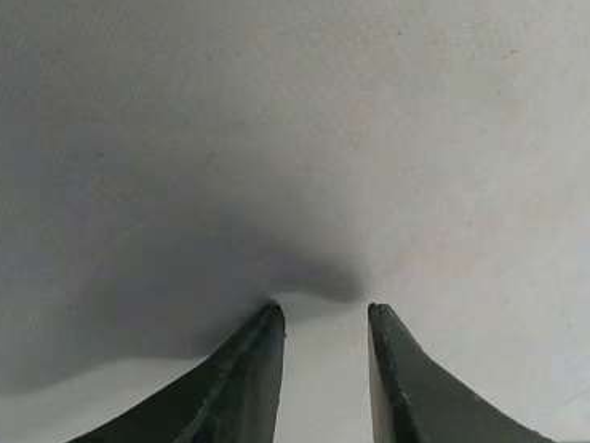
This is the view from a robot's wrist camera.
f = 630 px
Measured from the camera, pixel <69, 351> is 5.2 in away.
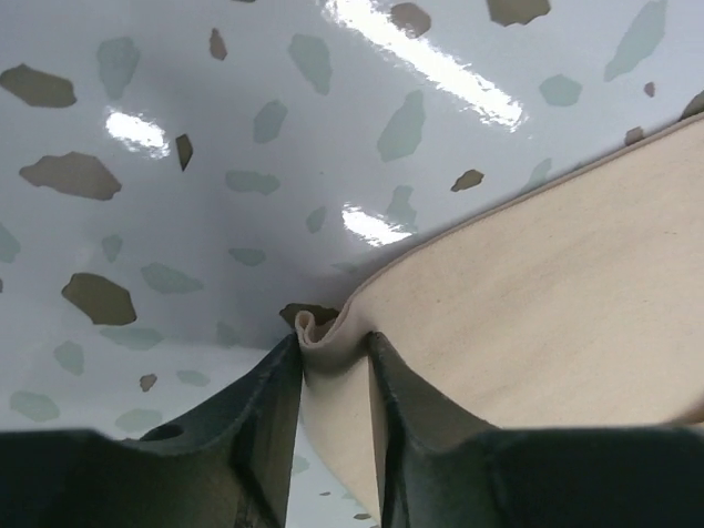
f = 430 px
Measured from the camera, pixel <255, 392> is 3.6 in away.
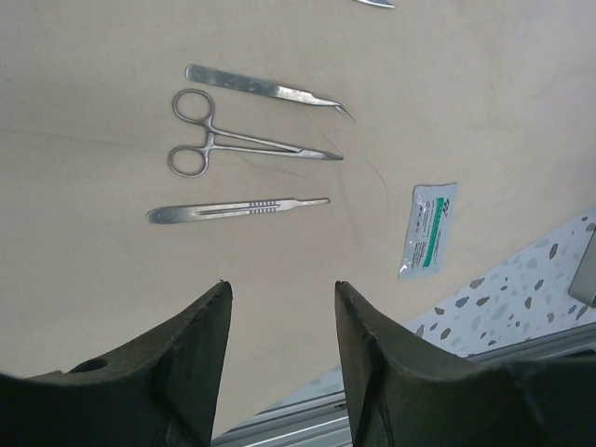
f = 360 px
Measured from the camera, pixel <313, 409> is 15.3 in away.
